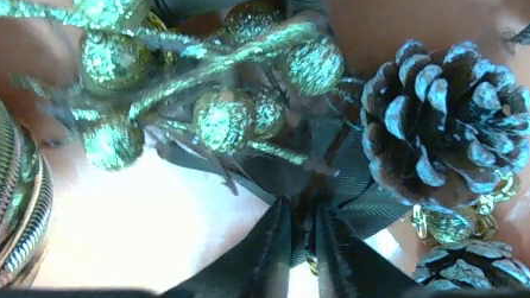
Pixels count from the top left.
To slide the brown pinecone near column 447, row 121 toward the centre of the photo, which side of it should you push on, left or right?
[A] left [B] right
Answer: B
Listing the gold glitter ball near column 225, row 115 and the brown pinecone by position from left to right, someone accidentally reversed the order. Which ended up first, the gold glitter ball or the brown pinecone?
[A] the gold glitter ball [B] the brown pinecone
Answer: B
A tally swapped the sizes of the two items. Which item, the brown pinecone or the gold glitter ball, did it record as the large one?
[A] the brown pinecone [B] the gold glitter ball
Answer: B
